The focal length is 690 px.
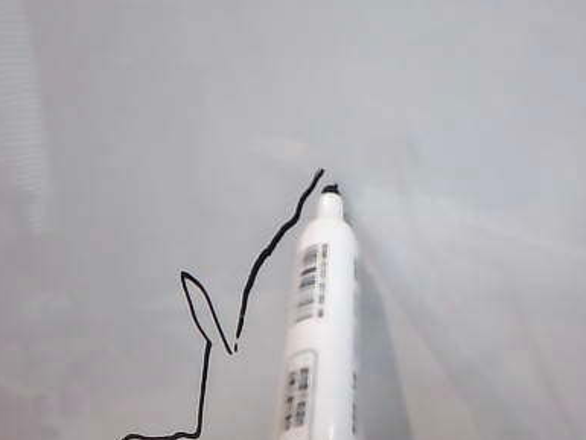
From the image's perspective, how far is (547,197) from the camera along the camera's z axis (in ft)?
0.468

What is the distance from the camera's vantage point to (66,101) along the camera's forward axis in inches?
10.89

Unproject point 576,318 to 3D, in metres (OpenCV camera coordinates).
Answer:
(0.061, 0.021, 0.143)

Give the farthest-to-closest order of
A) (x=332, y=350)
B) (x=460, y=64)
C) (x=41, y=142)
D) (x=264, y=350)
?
1. (x=41, y=142)
2. (x=264, y=350)
3. (x=460, y=64)
4. (x=332, y=350)

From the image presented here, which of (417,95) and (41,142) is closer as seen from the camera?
(417,95)

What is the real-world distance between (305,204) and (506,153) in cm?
6.4

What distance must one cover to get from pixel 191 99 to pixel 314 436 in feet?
0.461

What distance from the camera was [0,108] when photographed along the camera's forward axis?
31.7cm

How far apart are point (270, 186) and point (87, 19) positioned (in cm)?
10.1

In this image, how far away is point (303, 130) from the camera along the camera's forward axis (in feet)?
0.623

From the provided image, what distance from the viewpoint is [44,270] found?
0.322 metres

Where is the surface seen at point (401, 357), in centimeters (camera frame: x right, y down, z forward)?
(2.9, 3.6, 18.0)

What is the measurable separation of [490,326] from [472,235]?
0.073ft

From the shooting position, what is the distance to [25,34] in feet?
0.947

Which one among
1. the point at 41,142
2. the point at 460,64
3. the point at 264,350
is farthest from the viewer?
the point at 41,142

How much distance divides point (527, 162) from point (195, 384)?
0.157 meters

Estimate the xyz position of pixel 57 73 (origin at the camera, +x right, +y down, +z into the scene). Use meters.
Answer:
(-0.088, -0.055, 0.277)

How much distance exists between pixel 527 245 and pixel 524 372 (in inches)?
1.19

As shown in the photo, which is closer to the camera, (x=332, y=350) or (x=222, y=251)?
(x=332, y=350)

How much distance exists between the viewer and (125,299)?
277 mm

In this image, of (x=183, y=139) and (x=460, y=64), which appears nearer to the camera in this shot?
(x=460, y=64)

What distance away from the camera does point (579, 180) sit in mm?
137

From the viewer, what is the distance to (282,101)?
0.194 meters
